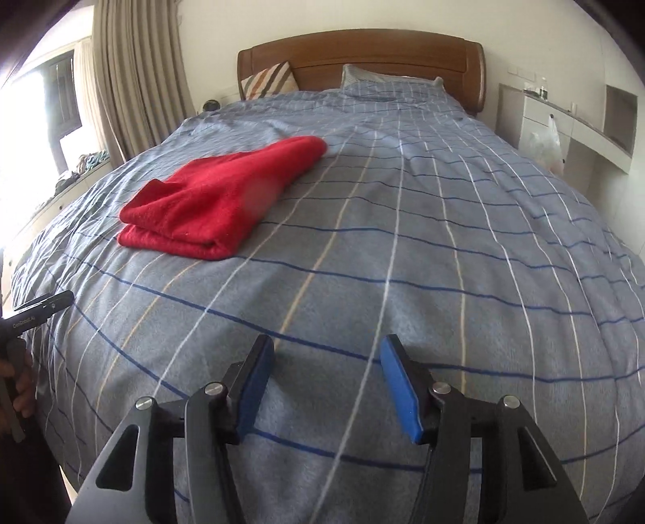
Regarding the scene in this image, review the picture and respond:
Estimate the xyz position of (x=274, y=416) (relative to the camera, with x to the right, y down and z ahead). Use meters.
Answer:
(-0.023, 0.063, 0.097)

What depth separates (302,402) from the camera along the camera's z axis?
0.333 feet

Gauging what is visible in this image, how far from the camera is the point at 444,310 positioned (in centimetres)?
13.2

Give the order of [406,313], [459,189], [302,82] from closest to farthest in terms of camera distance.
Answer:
[406,313]
[459,189]
[302,82]

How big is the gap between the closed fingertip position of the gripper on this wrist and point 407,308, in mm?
49

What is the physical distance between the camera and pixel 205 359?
116mm

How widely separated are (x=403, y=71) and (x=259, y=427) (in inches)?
72.15

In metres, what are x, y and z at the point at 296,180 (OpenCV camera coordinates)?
(-0.036, -0.117, 0.285)

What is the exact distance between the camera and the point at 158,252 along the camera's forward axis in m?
0.196

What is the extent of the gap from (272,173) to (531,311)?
26.4 cm

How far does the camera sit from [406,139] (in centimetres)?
39.7

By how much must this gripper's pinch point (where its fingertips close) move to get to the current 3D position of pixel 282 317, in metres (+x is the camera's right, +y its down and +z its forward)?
(-0.025, -0.014, 0.006)

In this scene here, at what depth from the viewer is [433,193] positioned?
24.5 cm

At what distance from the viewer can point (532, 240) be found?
173mm

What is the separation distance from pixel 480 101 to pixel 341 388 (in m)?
1.898

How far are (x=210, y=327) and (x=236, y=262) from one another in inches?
2.25

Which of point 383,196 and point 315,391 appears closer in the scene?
point 315,391

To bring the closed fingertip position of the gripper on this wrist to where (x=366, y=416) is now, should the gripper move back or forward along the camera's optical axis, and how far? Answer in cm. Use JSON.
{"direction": "back", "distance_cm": 3.4}

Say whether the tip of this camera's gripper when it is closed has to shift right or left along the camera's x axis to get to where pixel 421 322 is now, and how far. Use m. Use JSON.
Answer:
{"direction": "right", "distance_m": 0.052}

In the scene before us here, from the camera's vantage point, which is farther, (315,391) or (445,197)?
(445,197)

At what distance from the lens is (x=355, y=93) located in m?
1.081

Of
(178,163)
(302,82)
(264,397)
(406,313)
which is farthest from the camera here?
(302,82)

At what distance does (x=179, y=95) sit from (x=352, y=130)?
2386mm

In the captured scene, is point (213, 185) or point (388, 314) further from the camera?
point (213, 185)

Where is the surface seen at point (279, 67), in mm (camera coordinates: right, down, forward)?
(-335, -1517, 1292)

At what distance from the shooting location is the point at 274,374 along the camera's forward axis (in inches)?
4.40

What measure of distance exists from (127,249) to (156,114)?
2.289 m
